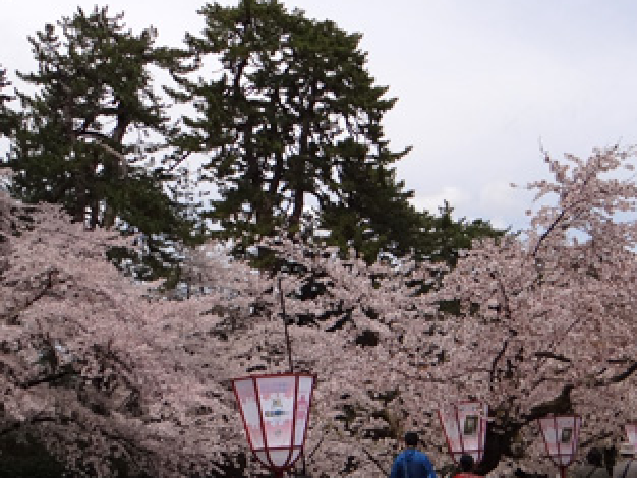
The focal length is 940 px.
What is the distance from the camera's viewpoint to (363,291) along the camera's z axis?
23.4 metres

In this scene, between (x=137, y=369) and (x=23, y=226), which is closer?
(x=137, y=369)

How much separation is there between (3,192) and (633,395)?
56.2 feet

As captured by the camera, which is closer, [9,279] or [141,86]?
[9,279]

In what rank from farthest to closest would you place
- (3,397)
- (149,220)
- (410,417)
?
(149,220)
(410,417)
(3,397)

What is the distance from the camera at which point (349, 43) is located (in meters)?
39.3

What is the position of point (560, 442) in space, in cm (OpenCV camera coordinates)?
(509, 426, 2027)

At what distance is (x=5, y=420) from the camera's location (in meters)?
19.1

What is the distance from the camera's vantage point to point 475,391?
754 inches

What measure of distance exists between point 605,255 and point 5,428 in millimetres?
12864

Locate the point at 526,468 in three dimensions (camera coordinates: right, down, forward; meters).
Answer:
(4.73, 5.23, 22.02)

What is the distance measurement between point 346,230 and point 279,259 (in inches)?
124

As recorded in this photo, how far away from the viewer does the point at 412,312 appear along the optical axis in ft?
76.6

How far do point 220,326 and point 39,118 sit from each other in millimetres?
10599

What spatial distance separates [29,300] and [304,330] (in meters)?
8.47

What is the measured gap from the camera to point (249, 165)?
3862 cm

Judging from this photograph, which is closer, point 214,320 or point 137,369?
point 137,369

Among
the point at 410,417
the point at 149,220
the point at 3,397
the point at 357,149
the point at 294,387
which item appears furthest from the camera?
the point at 357,149

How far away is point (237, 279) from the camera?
30.5 metres

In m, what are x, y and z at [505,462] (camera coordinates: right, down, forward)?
(4.54, 5.41, 23.40)

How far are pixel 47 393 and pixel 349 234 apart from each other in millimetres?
17939

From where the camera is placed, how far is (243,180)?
38156mm

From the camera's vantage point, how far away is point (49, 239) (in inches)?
924
